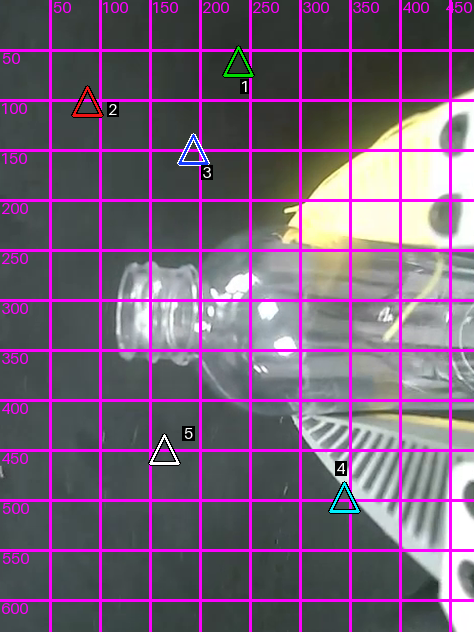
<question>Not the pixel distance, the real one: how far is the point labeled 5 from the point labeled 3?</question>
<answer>I'd say 11.5 cm.</answer>
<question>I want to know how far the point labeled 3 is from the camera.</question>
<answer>About 17.9 cm from the camera.</answer>
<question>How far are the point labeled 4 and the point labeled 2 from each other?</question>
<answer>Best guess: 18.4 cm.</answer>
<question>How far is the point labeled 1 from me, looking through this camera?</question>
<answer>The depth is 18.2 cm.</answer>
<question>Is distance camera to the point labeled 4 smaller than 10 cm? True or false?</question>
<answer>False.</answer>
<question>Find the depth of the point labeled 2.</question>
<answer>About 17.1 cm.</answer>
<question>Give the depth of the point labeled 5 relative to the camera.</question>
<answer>Maybe 17.9 cm.</answer>
